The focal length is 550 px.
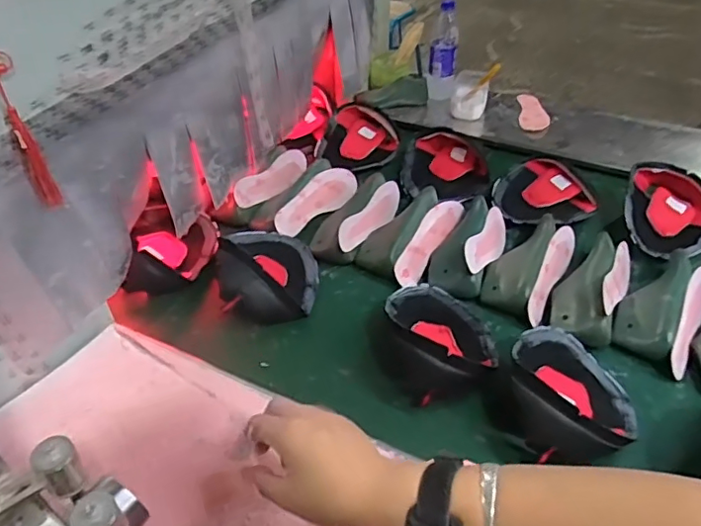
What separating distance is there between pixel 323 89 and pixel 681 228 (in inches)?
31.36

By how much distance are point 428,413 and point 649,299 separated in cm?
38.8

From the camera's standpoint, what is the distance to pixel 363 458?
40.5 centimetres

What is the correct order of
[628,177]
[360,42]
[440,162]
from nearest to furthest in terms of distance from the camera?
1. [628,177]
2. [440,162]
3. [360,42]

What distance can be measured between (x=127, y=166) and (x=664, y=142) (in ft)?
3.663

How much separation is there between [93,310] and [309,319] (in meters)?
0.313

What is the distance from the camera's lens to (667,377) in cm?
78.1

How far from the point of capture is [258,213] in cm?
104.3

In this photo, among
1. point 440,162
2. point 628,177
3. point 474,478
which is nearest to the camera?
point 474,478

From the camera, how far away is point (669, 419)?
29.64 inches

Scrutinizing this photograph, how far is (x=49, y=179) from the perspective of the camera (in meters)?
0.645

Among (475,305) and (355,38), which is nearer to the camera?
(475,305)

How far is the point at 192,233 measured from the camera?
1016 mm

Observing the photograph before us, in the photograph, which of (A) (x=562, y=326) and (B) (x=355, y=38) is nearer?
(A) (x=562, y=326)

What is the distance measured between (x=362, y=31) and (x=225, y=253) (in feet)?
2.402

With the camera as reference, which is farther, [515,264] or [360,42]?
[360,42]

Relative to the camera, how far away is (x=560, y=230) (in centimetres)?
95.0

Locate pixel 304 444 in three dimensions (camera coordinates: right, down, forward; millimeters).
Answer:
(-35, 136, 416)

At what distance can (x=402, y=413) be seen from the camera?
29.54 inches

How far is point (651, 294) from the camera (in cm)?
84.3

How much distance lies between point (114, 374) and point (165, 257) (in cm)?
26.7

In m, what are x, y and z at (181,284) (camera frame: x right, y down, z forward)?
(-0.278, 0.035, 0.912)

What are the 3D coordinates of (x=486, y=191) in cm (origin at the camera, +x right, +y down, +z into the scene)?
(27.4, -14.4, 111.1)
